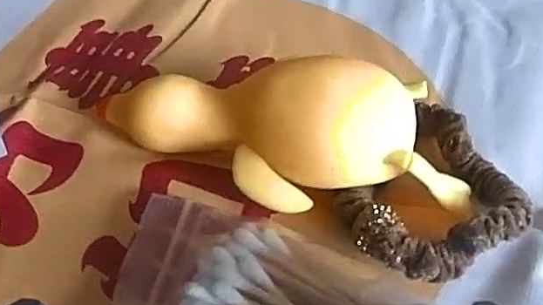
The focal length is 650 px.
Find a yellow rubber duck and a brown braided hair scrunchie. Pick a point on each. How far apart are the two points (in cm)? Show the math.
Yellow rubber duck: pixel (309, 121), depth ≈ 19.1 cm
Brown braided hair scrunchie: pixel (377, 231), depth ≈ 18.3 cm
Offset in the image plane ≈ 3.7 cm
Depth offset = 19.1 − 18.3 = 0.8 cm
Distance = √(offset in the image plane² + depth offset²) = √(3.7² + 0.8²) = 3.8 cm
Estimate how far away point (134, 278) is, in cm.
18.8
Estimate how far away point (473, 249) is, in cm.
17.8
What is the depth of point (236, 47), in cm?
27.5
